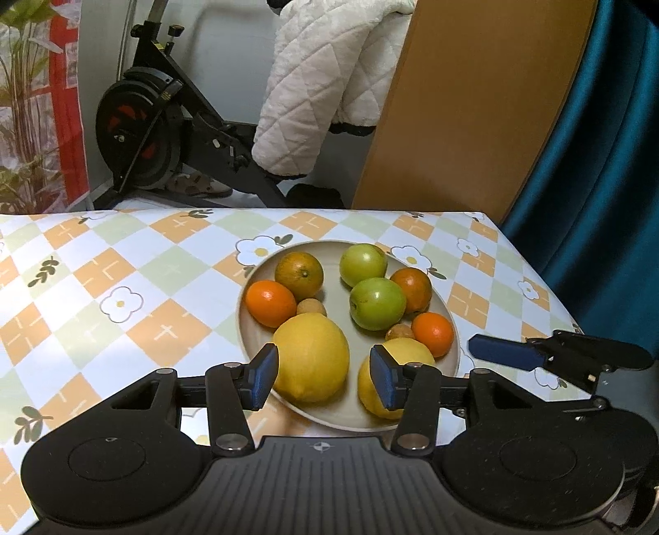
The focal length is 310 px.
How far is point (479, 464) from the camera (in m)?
0.048
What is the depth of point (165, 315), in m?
0.243
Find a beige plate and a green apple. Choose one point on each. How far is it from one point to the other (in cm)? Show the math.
Beige plate: pixel (344, 413), depth ≈ 21.3 cm
Green apple: pixel (378, 301), depth ≈ 24.6 cm
Offset across the image ≈ 8.6 cm
Depth offset = 24.6 − 21.3 = 3.3 cm
Distance = √(offset across the image² + depth offset²) = √(8.6² + 3.3²) = 9.2 cm
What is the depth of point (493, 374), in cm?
9.0
